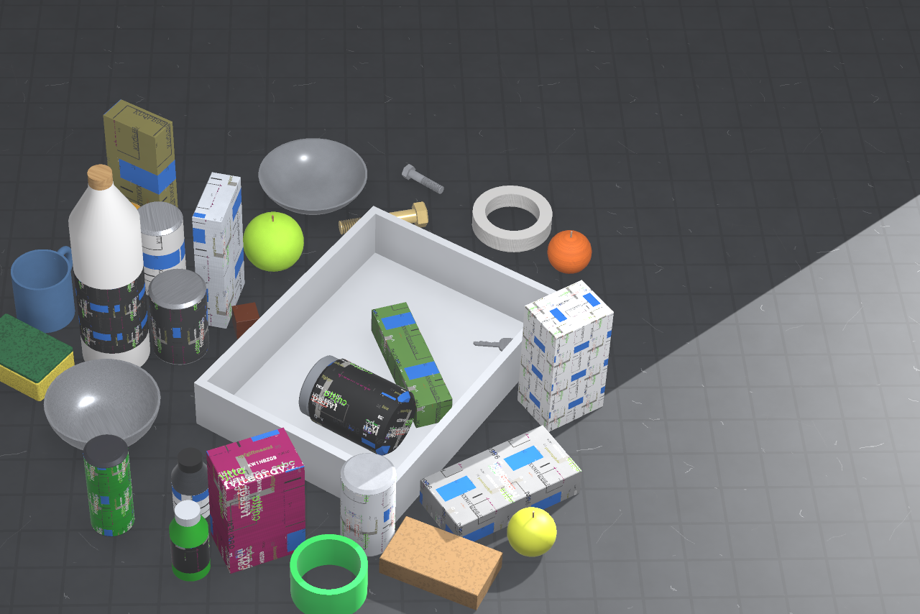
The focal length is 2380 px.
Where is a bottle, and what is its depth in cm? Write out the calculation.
Position in the image: (189, 542)
Edge pixels: (170, 542), (208, 539)
Span in pixels = √((208 - 170)² + (542 - 539)²) = 38 px
Physical span ≈ 4.5 cm
Distance from the camera = focal length × physical span / span in pixels = 2380 × 4.5 / 38 = 281.8 cm
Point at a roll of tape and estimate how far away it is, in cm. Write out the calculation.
Position in the image: (507, 236)
Edge pixels: (472, 218), (551, 218)
Span in pixels = 551 - 472 = 79 px
Physical span ≈ 10.9 cm
Distance from the camera = focal length × physical span / span in pixels = 2380 × 10.9 / 79 = 328.4 cm
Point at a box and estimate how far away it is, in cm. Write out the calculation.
Position in the image: (500, 484)
Edge pixels: (432, 517), (568, 456)
Span in pixels = √((568 - 432)² + (517 - 456)²) = 149 px
Physical span ≈ 18.8 cm
Distance from the camera = focal length × physical span / span in pixels = 2380 × 18.8 / 149 = 300.3 cm
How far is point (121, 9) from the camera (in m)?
3.620
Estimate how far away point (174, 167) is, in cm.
322.7
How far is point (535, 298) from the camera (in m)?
3.126
